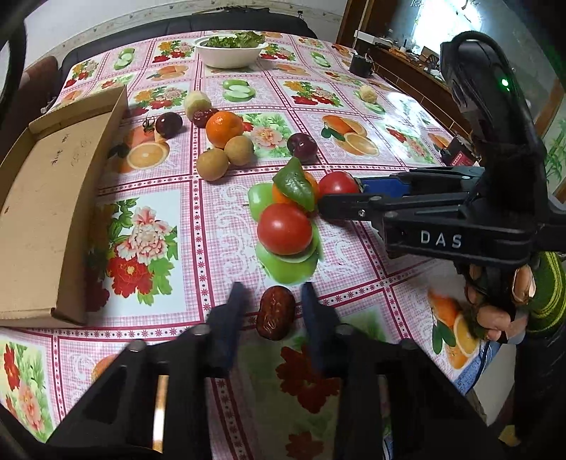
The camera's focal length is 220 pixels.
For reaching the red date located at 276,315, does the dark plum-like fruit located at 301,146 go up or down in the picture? down
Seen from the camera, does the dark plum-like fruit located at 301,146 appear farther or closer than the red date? farther
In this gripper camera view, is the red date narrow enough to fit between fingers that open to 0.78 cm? no
